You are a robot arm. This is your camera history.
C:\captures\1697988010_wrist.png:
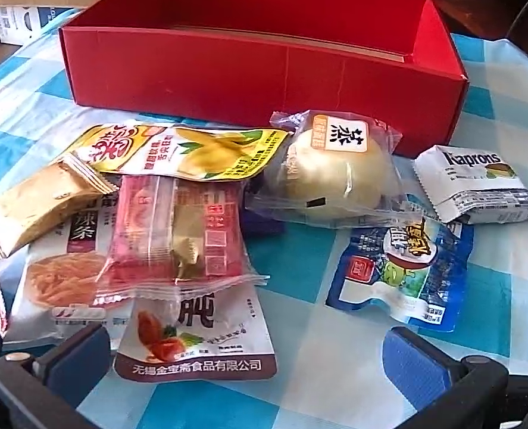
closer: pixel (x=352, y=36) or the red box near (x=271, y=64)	the red box near (x=271, y=64)
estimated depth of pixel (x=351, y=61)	260 mm
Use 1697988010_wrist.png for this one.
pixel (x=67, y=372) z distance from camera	95 mm
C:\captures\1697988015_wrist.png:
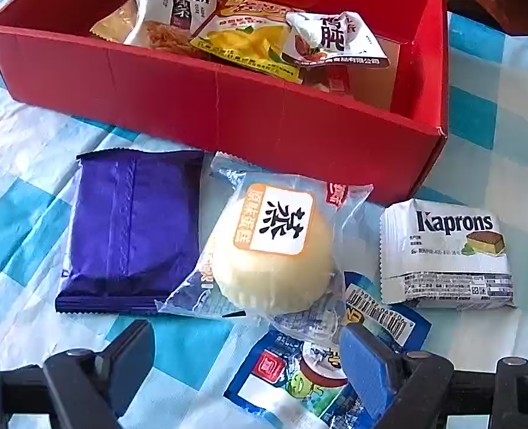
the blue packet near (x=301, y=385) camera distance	191 mm
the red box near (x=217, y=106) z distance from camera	231 mm
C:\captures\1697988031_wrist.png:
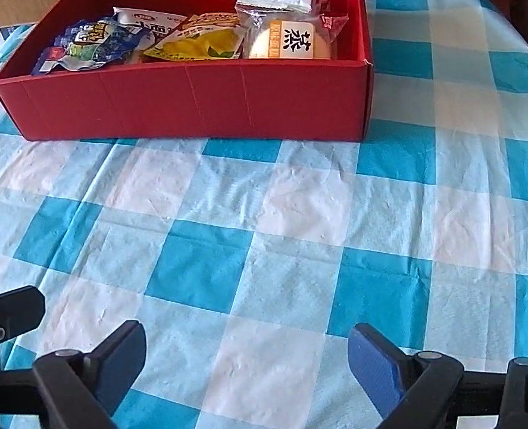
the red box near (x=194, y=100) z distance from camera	292 mm
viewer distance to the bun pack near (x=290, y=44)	288 mm
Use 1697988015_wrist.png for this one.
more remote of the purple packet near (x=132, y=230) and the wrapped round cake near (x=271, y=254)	the purple packet
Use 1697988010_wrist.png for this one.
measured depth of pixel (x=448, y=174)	262 mm
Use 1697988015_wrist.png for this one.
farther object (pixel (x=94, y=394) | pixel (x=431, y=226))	pixel (x=431, y=226)
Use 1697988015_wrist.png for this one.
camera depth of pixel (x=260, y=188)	207 mm
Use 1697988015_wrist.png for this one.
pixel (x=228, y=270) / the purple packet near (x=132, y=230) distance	67 mm
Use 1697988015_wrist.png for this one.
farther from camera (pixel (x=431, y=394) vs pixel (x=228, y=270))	pixel (x=228, y=270)
